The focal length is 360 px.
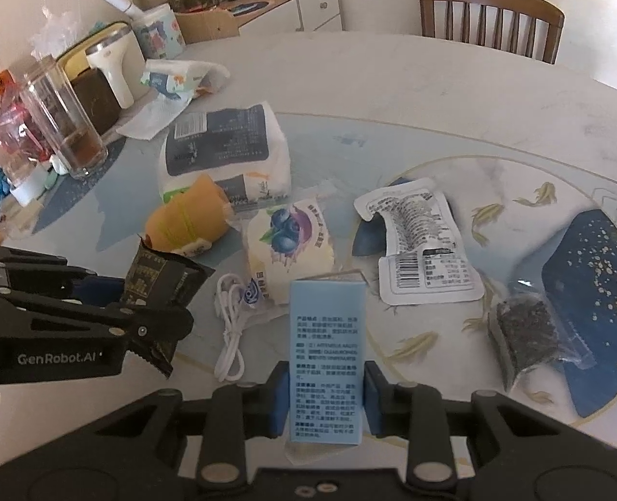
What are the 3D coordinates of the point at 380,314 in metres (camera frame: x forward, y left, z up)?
(0.229, -0.047, -0.041)

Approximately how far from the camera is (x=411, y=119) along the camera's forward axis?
14.27 inches

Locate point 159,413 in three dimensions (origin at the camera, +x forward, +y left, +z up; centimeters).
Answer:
(7.6, 3.7, -3.9)

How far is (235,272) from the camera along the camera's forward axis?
27.1 cm

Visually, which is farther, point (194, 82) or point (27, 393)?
point (194, 82)

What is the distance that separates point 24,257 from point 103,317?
0.09m

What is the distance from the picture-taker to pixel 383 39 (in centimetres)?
53.2

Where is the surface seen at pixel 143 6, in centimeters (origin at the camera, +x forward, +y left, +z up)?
(67.9, 41.4, 61.9)

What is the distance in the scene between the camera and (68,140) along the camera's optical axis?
393mm

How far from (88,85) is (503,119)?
0.58 metres

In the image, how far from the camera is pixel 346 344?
12.8 cm

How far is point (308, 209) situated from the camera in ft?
0.77

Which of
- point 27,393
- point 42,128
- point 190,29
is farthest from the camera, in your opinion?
point 190,29

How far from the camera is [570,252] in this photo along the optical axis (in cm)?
23.0

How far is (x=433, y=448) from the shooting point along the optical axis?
0.195 feet

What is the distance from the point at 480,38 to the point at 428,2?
0.704 ft

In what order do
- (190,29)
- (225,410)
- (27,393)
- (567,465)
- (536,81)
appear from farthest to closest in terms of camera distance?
(190,29) → (536,81) → (27,393) → (225,410) → (567,465)

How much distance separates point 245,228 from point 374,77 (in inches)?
12.72

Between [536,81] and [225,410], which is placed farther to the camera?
[536,81]

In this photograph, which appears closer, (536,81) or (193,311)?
(193,311)

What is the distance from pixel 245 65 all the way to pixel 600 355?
2.013ft

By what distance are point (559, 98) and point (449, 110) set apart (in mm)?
186

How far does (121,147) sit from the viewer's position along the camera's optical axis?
450 millimetres
